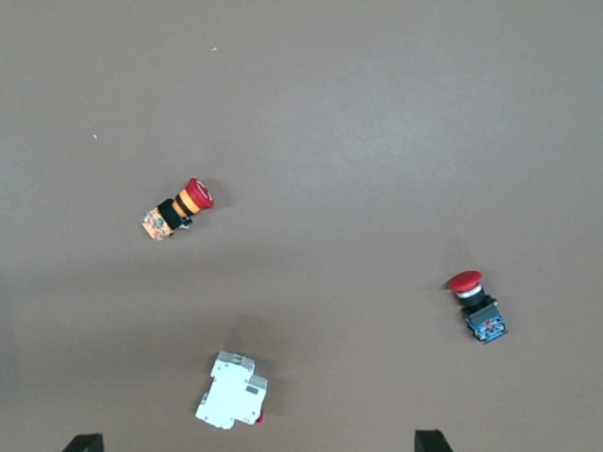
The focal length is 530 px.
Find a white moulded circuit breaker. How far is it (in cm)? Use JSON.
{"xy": [233, 391], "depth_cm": 59.2}
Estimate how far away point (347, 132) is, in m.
0.591
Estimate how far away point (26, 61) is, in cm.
58.5
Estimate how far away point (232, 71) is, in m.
0.584
